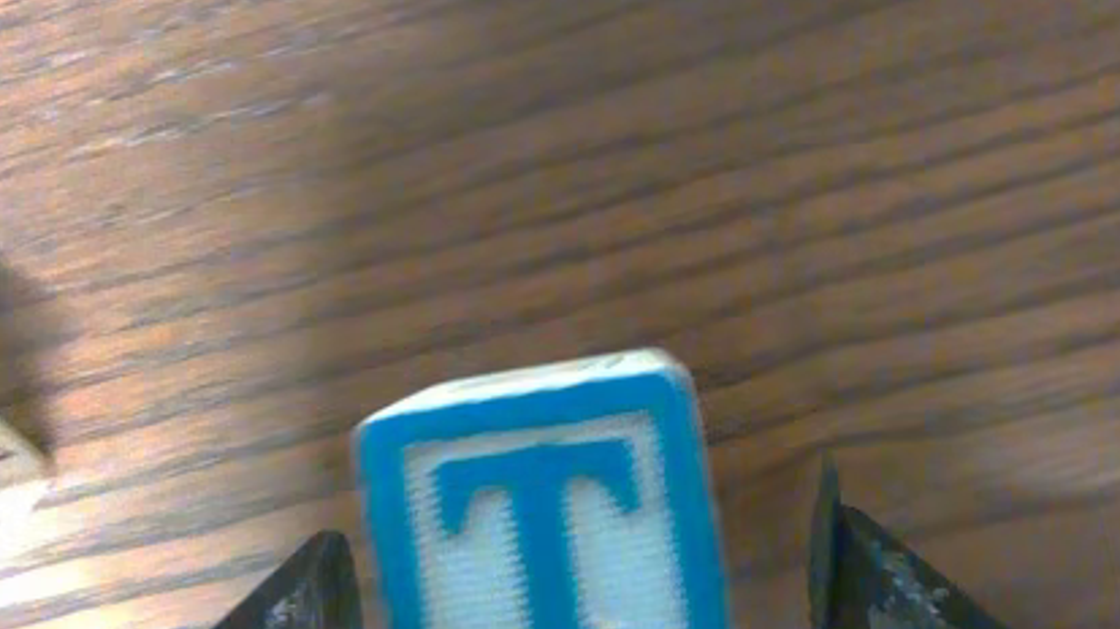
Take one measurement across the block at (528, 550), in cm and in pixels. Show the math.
Physical span: about 3.0 cm
Endpoints: (383, 575), (714, 519)
Span in pixels = sqrt((714 - 383)^2 + (575 - 519)^2) = 336 px
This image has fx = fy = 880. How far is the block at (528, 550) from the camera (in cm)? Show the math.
Depth = focal length * physical span / span in pixels = 880 * 3.0 / 336 = 7.9 cm
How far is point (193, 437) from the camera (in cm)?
11.0
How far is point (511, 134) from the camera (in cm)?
10.9
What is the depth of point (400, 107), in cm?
11.0
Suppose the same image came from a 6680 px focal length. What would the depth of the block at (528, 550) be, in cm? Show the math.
Depth = focal length * physical span / span in pixels = 6680 * 3.0 / 336 = 59.6 cm
